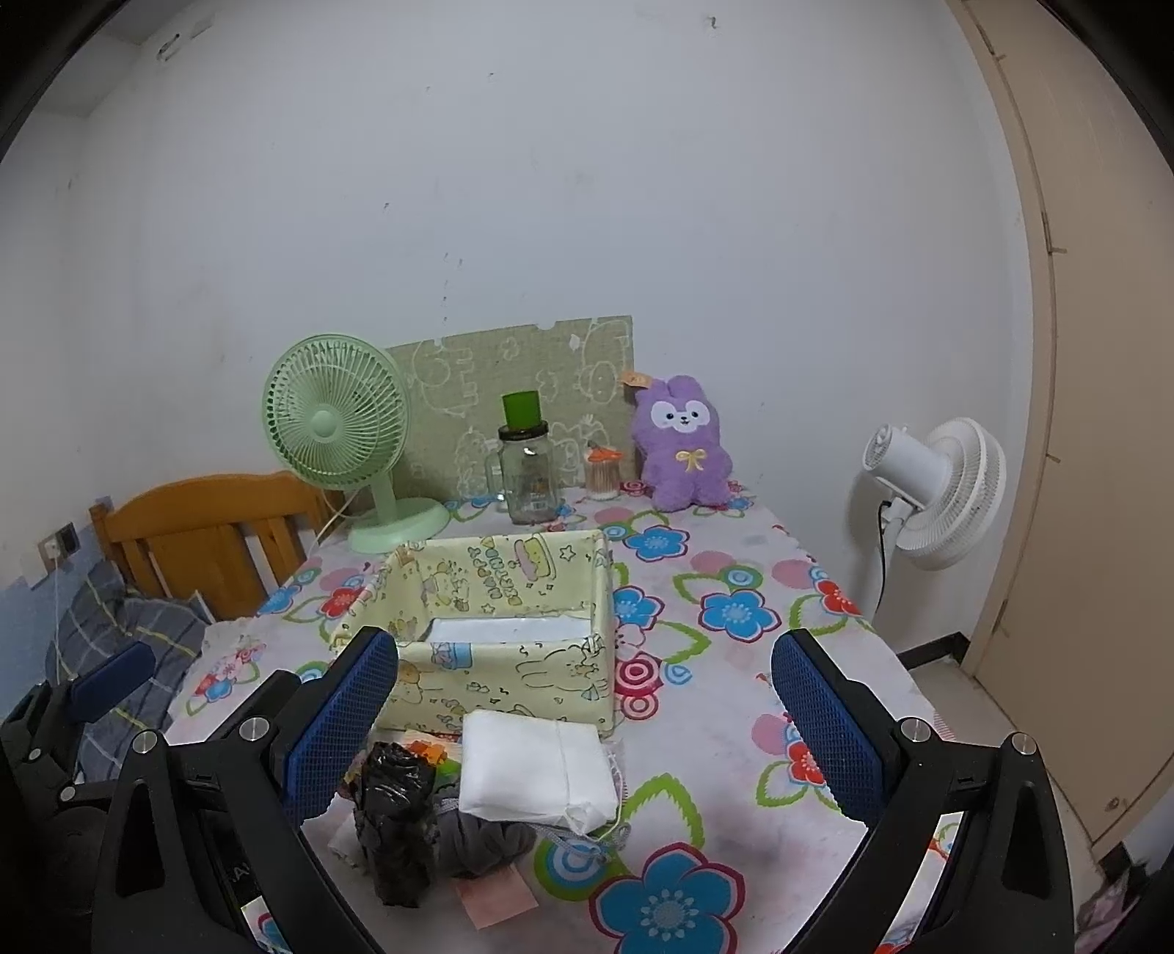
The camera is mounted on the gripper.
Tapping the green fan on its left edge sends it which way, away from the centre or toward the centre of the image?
Toward the centre

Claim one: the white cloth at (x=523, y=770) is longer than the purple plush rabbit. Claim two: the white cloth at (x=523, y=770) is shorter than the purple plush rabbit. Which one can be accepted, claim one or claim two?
Claim two

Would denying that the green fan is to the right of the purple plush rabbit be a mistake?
No

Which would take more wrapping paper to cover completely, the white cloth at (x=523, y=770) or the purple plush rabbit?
The purple plush rabbit

